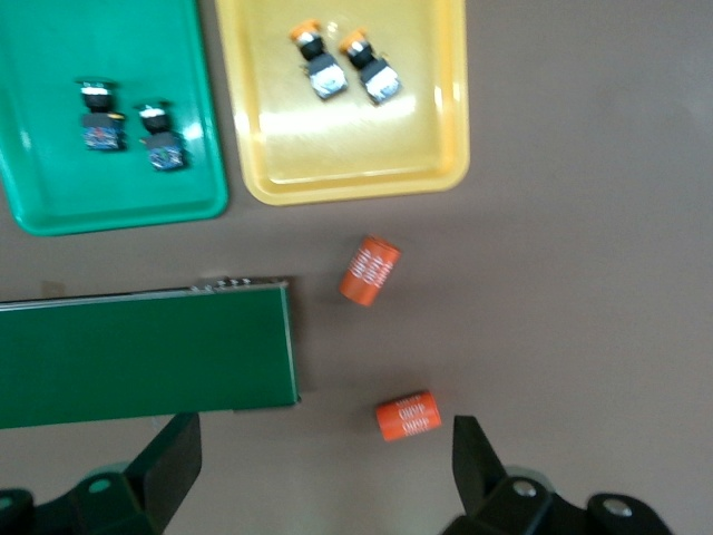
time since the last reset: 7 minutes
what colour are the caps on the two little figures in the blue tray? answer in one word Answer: yellow (the tray isn't blue)
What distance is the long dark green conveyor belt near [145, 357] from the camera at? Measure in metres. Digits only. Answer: 0.503
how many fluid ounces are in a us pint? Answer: 16 fluid ounces
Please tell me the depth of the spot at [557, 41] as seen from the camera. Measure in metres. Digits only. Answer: 0.503
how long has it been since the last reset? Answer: it's been 7 minutes since the last reset.
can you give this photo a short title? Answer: sorting small items into coloured trays
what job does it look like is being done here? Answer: probably sorting small objects by colour
